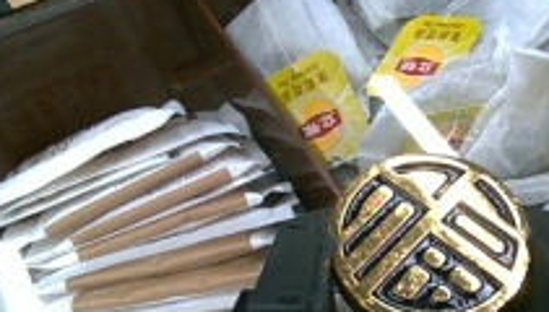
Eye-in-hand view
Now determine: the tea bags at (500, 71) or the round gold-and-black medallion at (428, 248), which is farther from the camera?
the tea bags
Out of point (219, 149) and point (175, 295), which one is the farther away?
point (219, 149)
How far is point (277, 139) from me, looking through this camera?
15.7 cm
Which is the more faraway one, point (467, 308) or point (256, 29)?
point (256, 29)
